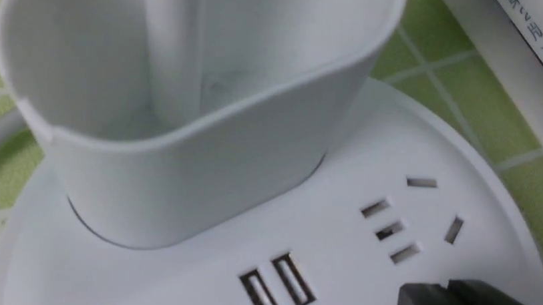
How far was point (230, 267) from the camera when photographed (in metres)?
0.139

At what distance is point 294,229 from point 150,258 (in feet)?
0.114

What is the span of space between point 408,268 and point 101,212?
0.238 feet

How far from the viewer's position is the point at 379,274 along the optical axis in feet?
0.469

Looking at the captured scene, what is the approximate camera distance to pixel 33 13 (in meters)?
0.100

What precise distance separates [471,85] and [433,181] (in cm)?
6.1

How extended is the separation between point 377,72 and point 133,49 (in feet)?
0.324

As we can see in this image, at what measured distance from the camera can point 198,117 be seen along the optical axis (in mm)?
152

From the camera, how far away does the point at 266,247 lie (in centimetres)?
14.2

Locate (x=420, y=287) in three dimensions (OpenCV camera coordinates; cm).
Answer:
(2.7, 2.5, 11.4)

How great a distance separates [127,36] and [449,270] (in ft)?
0.299

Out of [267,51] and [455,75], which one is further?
[455,75]

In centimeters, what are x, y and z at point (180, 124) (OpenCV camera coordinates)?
(-2.3, -0.7, 15.1)

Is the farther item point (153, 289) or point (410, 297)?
point (153, 289)

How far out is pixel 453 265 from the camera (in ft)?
0.481

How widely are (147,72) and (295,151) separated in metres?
0.039

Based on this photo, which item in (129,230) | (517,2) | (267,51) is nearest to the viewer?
(129,230)

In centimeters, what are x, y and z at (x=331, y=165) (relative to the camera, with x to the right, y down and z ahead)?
(1.5, 0.3, 15.3)

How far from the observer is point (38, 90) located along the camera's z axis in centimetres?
10.2

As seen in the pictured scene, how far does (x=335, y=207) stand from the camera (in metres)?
0.148

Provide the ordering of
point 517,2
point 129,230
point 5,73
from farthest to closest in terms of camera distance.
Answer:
point 517,2
point 129,230
point 5,73

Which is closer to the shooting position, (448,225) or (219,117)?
(219,117)

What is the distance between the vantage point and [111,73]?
0.424 ft
